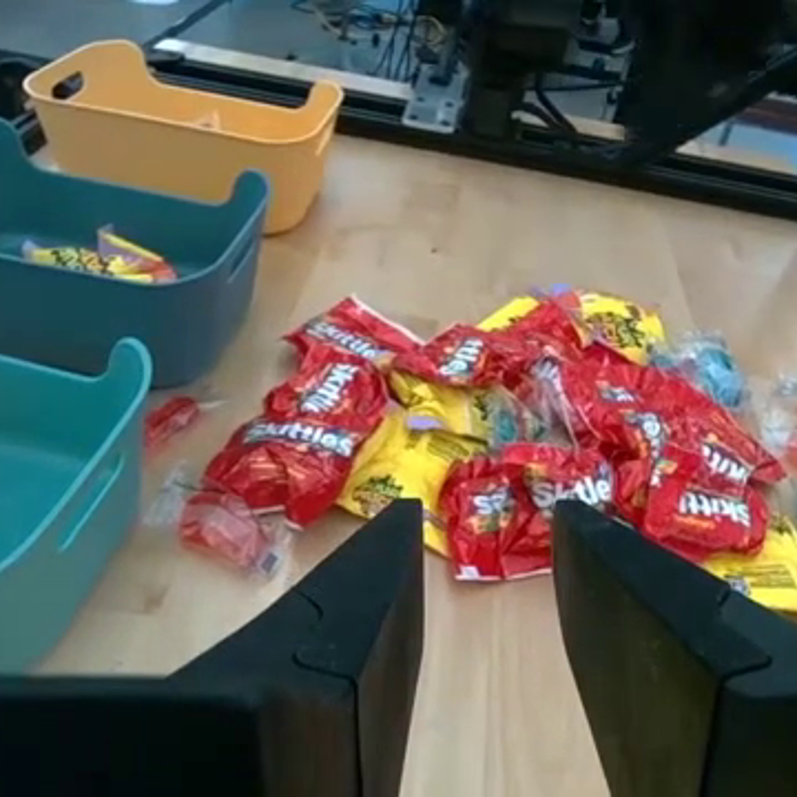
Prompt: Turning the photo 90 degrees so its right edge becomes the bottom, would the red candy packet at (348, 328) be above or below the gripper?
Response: above

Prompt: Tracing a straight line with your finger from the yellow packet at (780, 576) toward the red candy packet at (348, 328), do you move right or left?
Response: left

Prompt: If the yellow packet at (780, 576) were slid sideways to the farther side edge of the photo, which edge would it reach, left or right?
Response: left

